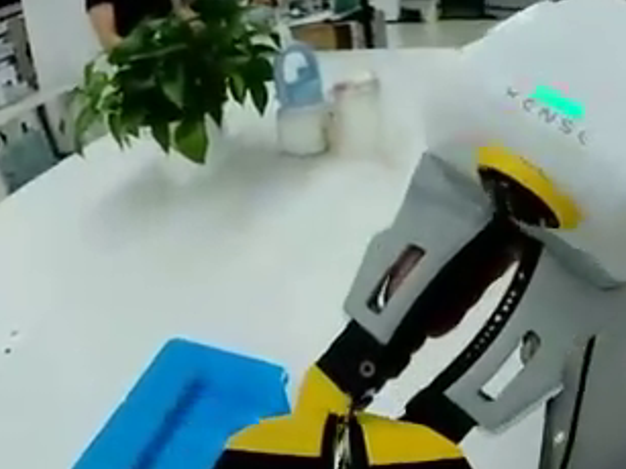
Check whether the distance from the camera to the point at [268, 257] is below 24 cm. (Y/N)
N.
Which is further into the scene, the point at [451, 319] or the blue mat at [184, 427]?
Checking the point at [451, 319] against the blue mat at [184, 427], the farther from the camera turns out to be the blue mat at [184, 427].
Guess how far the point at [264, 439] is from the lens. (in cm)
Along the camera's viewing axis, the point at [264, 439] is 9.4 cm out.
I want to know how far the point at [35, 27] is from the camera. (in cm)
From the viewpoint of this photo, the point at [35, 27] is 240.4 cm away.
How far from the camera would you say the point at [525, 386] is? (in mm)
Looking through the camera, the point at [525, 386] is about 117 mm away.
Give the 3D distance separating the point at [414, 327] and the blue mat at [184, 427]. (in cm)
The straight-line distance between the point at [414, 327] and the blue mat at [184, 427] is 29.3 cm.
